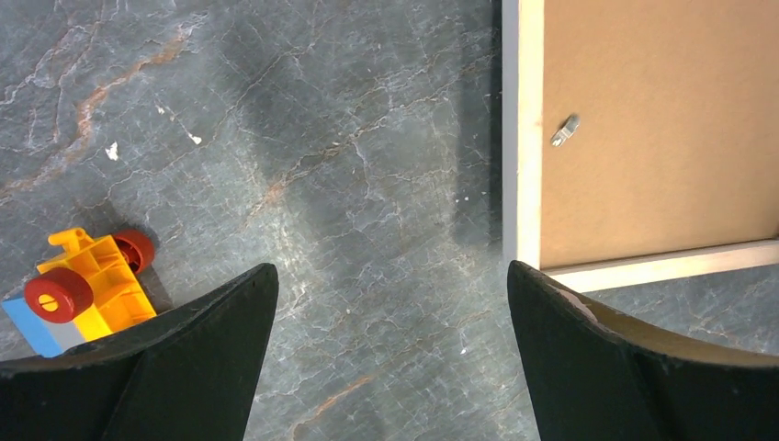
> How big is the gap between the gripper tips and the plain brown backing board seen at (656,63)? Answer in m. Leave out the unit.
0.262
